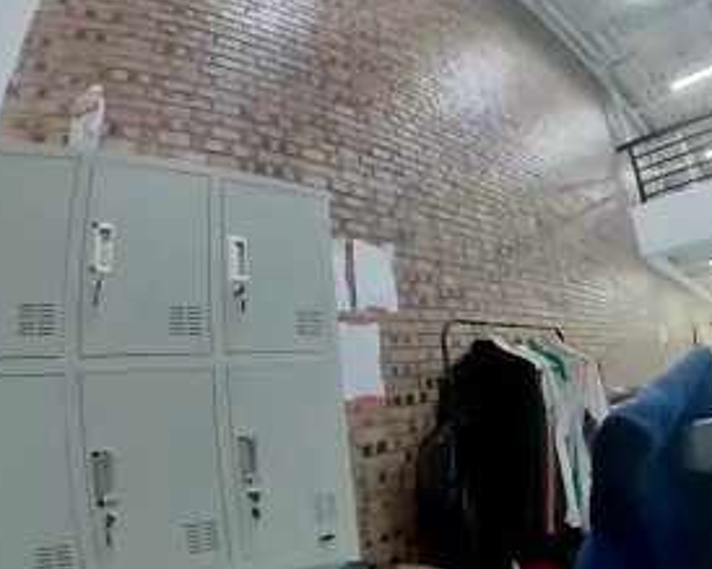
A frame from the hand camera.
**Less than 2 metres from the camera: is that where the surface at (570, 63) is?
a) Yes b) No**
b)

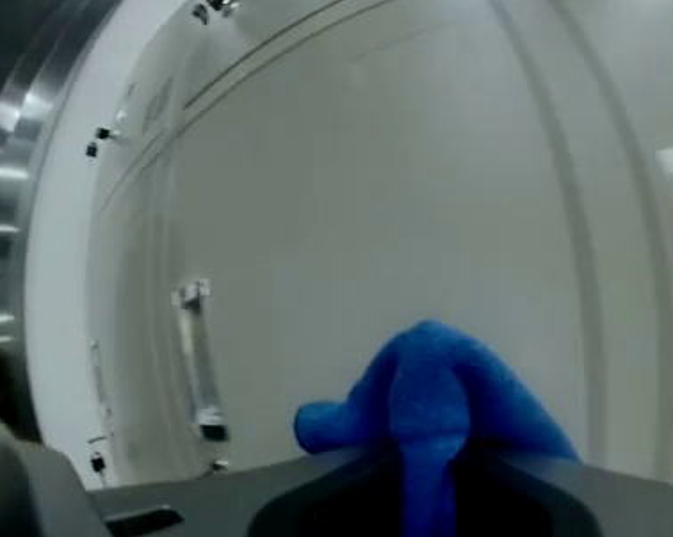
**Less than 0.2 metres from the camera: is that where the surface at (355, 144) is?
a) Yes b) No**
a)

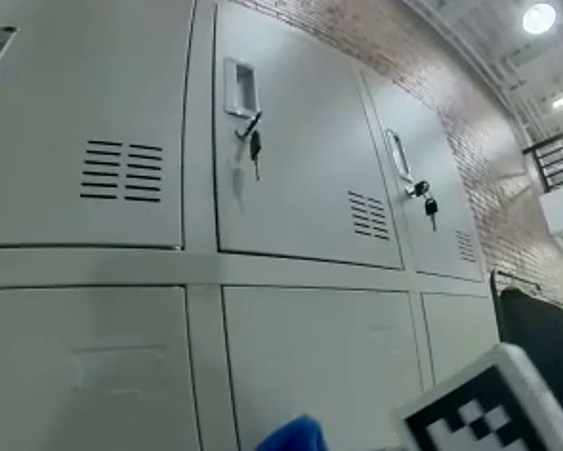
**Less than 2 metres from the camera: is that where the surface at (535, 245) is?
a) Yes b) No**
b)

